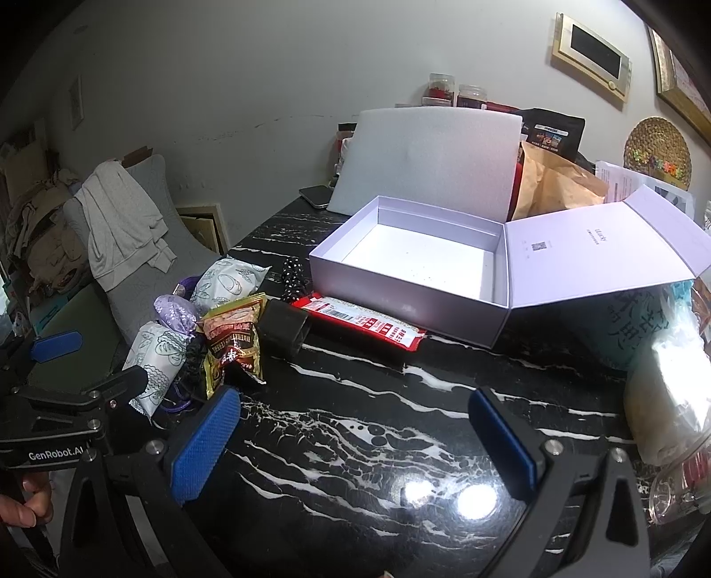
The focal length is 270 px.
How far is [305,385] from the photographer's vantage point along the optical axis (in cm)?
24.8

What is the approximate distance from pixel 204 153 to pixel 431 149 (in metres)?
0.824

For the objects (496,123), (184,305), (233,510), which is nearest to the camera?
(233,510)

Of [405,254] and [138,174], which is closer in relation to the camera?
[405,254]

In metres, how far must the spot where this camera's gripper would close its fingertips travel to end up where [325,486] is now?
0.113

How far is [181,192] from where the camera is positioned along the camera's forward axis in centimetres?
92.3

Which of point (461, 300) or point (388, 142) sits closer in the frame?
point (461, 300)

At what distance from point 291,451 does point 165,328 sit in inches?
7.00

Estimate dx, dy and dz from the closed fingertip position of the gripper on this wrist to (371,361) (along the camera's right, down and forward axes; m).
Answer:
(0.017, 0.017, 0.138)

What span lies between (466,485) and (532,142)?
1.782 ft

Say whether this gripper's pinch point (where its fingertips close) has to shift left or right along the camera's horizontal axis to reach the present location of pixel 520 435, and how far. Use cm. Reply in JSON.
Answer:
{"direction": "right", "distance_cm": 5.3}

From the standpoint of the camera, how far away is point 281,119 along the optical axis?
643 mm

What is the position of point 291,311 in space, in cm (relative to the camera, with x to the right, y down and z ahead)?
(-6.1, 0.4, 26.9)

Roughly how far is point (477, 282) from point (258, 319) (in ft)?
0.953

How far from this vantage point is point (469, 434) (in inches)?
8.02

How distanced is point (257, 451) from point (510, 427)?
0.198 meters

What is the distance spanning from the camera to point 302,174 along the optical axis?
74.2 cm

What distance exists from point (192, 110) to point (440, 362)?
109.5cm

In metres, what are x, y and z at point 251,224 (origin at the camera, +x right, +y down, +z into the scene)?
(-0.375, -0.306, 0.925)

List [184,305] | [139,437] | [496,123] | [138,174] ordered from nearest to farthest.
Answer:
[139,437]
[184,305]
[496,123]
[138,174]

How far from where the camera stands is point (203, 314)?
29.6 centimetres

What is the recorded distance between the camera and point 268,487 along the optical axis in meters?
0.173

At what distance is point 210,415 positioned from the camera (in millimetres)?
84

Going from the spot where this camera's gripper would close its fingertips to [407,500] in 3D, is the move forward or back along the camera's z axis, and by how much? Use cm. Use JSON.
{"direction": "forward", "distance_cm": 3.7}

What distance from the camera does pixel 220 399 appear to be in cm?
9.5

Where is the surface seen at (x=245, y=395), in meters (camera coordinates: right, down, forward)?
(-0.103, 0.084, 0.237)

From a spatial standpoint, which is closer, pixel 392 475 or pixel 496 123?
pixel 392 475
